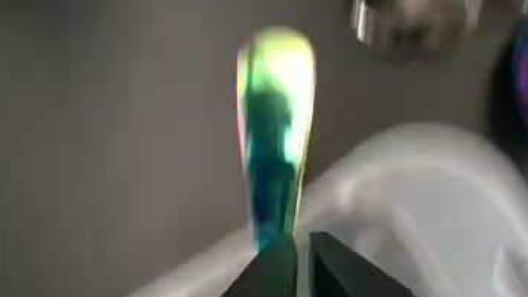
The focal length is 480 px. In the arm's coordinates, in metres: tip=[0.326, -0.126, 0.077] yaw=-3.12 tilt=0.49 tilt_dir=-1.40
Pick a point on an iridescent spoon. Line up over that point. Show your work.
Iridescent spoon: pixel (287, 52)
Spot straight below the gripper: (296, 245)
Error right in the image ≈ -0.003 m
Error up in the image ≈ 0.076 m
Image right, in the arm's axes = (cos(yaw), sin(yaw)) = (cos(-3.12), sin(-3.12)) = (-1.000, -0.022)
Image up, in the arm's axes = (-sin(yaw), cos(yaw)) = (0.022, -1.000)
Move = error right · image right + error up · image up = -0.003 · (-1.000, -0.022) + 0.076 · (0.022, -1.000) = (0.005, -0.076) m
New position = tip + move = (0.326, -0.126) + (0.005, -0.076) = (0.331, -0.202) m
Distance to move = √(0.005² + (-0.076)²) = 0.076 m
Lined up already (within 0.02 m)? 0.076 ≥ 0.02, so no
